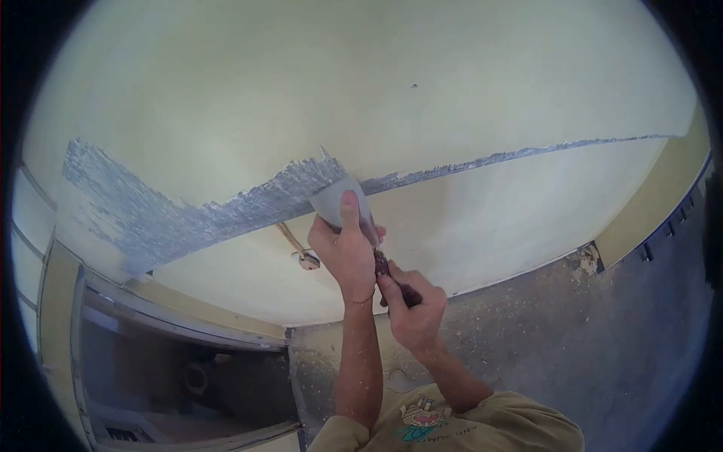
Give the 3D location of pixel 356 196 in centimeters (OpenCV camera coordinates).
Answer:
(-1.3, -3.8, 26.6)

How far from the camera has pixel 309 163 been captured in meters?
0.239

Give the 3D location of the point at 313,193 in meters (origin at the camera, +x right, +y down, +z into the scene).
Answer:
(-0.066, -0.045, 0.276)

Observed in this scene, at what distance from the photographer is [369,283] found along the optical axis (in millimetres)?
259

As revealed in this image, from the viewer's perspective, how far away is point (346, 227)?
0.252 m

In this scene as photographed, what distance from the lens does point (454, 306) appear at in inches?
50.55

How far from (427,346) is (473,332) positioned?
1182 mm

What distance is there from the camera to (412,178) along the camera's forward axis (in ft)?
0.924

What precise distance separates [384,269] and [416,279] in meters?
0.041

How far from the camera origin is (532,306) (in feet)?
3.799

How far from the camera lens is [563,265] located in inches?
46.75

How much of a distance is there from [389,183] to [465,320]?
1265 millimetres

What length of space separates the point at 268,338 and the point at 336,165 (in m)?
1.526

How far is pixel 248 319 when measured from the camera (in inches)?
44.52

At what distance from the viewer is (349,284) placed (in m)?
0.250

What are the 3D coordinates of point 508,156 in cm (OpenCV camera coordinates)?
(19.2, -9.9, 26.2)
